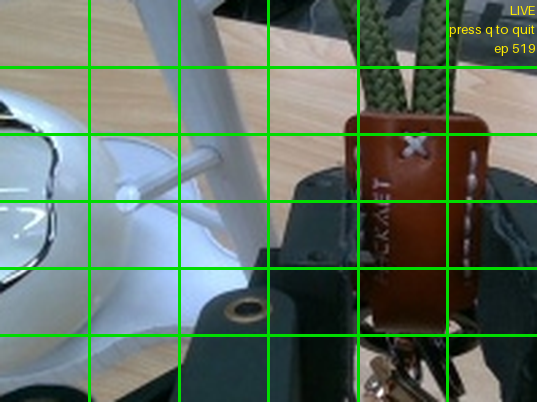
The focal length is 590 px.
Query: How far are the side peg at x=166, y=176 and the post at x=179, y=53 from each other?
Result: About 3.7 centimeters apart.
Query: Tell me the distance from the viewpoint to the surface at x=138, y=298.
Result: Around 32.4 centimeters.
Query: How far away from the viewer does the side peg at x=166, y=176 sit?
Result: 17.2 centimeters or so.
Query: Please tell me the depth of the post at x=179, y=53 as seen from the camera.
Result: Around 17.7 centimeters.
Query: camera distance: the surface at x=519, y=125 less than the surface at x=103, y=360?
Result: nope
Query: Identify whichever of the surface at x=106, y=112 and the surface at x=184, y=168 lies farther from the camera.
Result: The surface at x=106, y=112 is more distant.
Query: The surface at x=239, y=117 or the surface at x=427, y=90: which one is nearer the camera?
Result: Closer: the surface at x=427, y=90
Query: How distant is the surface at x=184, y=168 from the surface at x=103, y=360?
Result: That's roughly 16.8 centimeters.
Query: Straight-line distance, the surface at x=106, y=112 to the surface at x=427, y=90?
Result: Best guess: 39.3 centimeters.
